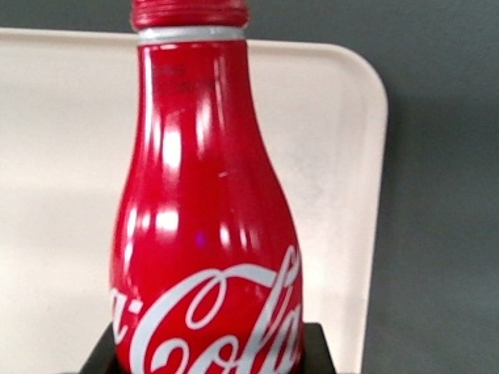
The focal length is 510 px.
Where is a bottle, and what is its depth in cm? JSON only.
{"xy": [206, 264], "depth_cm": 10.6}
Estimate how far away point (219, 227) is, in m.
0.106
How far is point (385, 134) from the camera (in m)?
0.277
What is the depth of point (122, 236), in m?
0.114
